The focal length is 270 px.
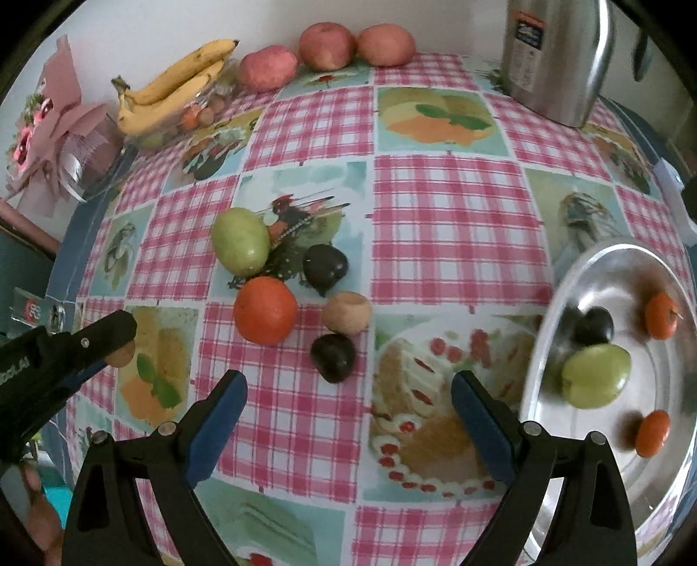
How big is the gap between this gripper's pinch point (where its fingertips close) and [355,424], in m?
0.035

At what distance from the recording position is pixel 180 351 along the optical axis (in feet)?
0.569

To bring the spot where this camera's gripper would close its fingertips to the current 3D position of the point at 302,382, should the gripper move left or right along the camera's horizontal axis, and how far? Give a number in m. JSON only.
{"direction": "left", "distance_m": 0.027}

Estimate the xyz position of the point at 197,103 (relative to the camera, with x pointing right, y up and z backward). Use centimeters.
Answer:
(-18.5, 24.3, -22.6)

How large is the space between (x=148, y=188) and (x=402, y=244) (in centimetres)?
31.8

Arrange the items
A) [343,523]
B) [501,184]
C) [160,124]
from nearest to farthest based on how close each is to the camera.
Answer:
[343,523]
[501,184]
[160,124]

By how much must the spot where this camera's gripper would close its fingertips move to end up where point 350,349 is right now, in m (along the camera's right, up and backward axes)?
(0.000, 0.011, -0.005)

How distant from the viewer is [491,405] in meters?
0.080

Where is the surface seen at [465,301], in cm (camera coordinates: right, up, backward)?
(6.9, -0.1, -14.6)

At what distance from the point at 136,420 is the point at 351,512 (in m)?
0.196

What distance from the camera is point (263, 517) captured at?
0.415 ft

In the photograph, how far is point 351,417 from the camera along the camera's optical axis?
140 mm

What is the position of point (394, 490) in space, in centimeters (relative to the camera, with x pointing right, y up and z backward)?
(2.7, -10.8, -12.2)

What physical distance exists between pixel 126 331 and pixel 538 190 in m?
0.289

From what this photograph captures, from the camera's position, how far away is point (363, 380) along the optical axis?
0.145 meters

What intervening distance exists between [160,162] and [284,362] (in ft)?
1.088

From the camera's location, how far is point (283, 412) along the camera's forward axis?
147mm

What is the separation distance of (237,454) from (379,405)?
0.326 ft

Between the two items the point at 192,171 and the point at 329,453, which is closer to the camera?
the point at 329,453

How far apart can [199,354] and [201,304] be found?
3.8 cm

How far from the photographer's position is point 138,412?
16.6 centimetres

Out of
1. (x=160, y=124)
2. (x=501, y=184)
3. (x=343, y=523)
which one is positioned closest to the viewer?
(x=343, y=523)

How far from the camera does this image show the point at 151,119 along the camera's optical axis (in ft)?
0.726

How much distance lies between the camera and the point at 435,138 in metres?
0.184

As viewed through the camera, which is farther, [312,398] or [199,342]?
[199,342]

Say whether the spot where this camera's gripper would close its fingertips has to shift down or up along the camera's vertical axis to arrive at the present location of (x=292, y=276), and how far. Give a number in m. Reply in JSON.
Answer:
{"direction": "up", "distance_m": 0.051}

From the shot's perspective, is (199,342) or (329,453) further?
(199,342)
